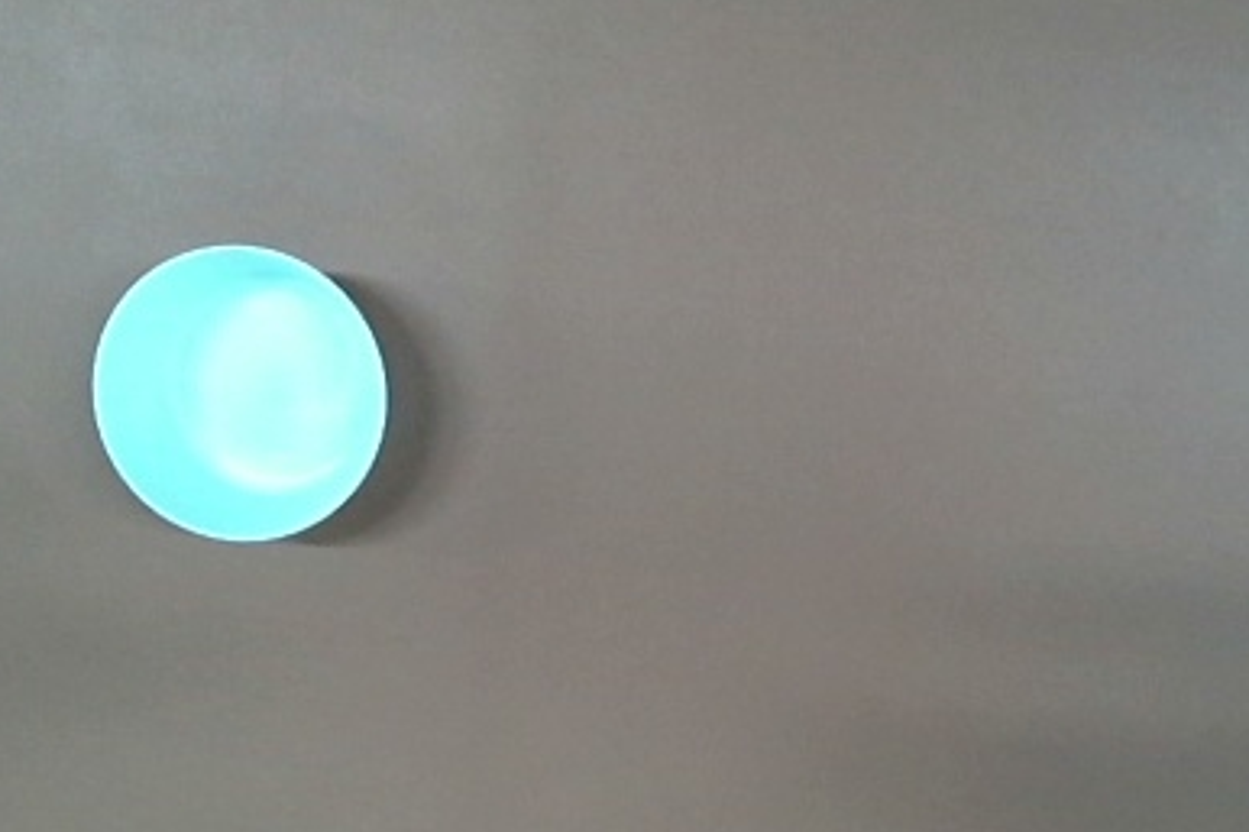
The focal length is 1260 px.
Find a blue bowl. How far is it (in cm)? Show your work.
Position in the image: (241, 390)
Opposite edges: (241, 247), (241, 542)
Apparent span = 542 − 247 = 295 px
Real span ≈ 12.1 cm
Depth = focal length × real span ÷ apparent span = 1260 × 12.1 ÷ 295 = 51.7 cm
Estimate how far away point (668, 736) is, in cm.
55.6
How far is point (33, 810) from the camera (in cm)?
57.2
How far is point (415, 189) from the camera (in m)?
0.534
